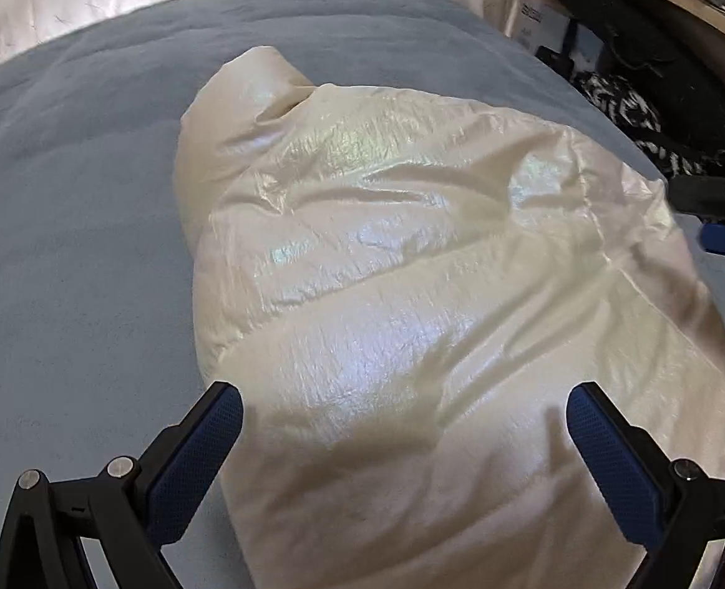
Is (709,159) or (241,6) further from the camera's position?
(241,6)

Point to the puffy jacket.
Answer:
(403, 254)

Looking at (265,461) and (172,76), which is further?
(172,76)

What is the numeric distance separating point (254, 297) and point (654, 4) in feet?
3.316

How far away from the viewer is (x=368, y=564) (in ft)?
0.273

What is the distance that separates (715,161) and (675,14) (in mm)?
378

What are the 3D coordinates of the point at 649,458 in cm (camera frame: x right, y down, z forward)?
(6.1, 3.7, 6.1)

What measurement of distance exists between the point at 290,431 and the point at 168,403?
0.463 ft

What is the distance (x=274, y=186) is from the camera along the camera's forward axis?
0.441ft

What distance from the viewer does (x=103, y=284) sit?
0.776 ft

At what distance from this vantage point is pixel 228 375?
4.26 inches

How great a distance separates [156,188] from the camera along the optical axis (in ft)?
0.956

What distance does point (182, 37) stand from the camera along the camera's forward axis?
49.3 cm

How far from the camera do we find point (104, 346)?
0.212 m

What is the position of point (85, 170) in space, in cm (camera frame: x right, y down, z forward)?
(-28.6, -11.9, 30.2)

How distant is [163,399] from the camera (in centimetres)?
20.0

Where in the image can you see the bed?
(48, 229)

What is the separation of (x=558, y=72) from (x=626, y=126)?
1.040 ft
